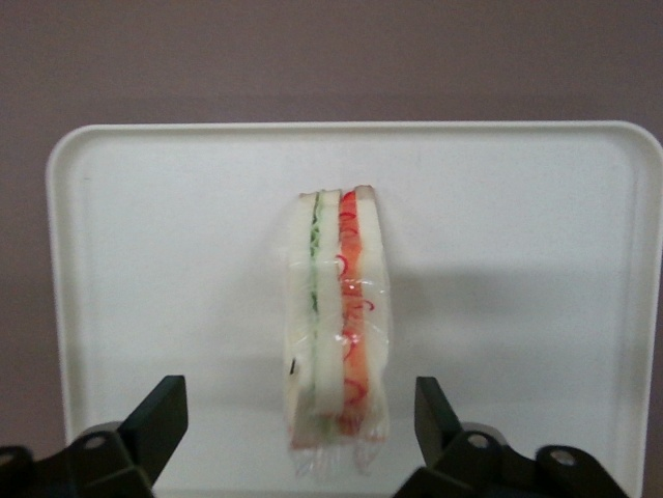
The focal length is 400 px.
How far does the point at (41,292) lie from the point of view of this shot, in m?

About 0.270 m

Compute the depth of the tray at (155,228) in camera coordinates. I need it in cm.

About 26.1 cm

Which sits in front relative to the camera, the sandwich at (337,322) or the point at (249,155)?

The sandwich at (337,322)

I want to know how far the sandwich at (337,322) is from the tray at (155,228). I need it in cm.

About 14.8 cm

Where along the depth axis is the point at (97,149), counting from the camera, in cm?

About 25.7 cm

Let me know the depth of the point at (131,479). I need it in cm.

About 8.5 cm

